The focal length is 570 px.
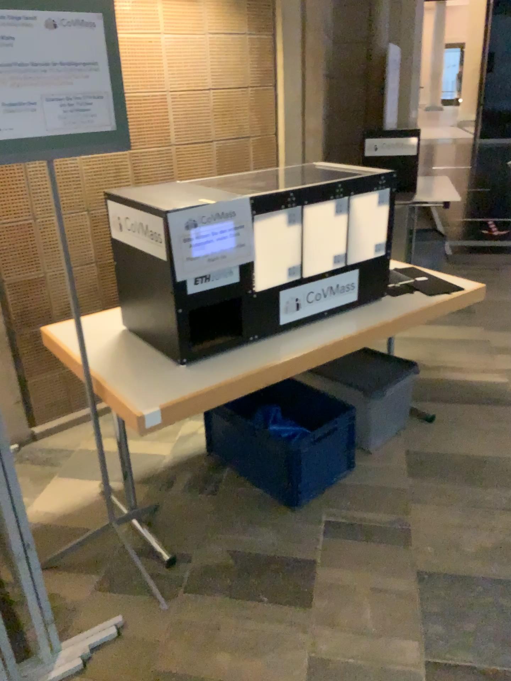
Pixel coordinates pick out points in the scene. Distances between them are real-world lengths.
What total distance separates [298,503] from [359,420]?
0.47 meters

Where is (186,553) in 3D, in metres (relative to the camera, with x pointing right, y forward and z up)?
(-0.25, 2.10, -0.81)

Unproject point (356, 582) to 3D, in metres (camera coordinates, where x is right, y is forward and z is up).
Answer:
(0.35, 1.94, -0.85)

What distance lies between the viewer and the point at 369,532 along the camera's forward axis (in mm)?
2164

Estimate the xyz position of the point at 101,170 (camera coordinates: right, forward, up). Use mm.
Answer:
(-730, 2719, 776)

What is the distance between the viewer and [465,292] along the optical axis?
2.46 m

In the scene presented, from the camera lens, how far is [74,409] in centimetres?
295

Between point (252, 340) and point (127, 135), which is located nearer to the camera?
point (252, 340)

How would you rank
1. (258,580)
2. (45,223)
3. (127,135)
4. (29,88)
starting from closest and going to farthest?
1. (29,88)
2. (258,580)
3. (45,223)
4. (127,135)

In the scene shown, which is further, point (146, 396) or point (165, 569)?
point (165, 569)

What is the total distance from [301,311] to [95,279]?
1113mm

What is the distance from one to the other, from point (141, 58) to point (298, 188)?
123 centimetres

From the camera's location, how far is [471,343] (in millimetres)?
3637

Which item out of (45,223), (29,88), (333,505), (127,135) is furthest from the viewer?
(127,135)

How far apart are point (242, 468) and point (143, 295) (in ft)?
3.17

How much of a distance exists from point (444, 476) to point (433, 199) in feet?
9.62

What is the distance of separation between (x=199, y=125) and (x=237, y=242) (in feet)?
4.53

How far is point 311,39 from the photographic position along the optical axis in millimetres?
3252

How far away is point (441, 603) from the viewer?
185cm

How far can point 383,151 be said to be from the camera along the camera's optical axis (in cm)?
477

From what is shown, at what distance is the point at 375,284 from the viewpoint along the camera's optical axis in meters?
2.36

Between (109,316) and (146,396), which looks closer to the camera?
(146,396)

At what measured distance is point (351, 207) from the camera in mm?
2123
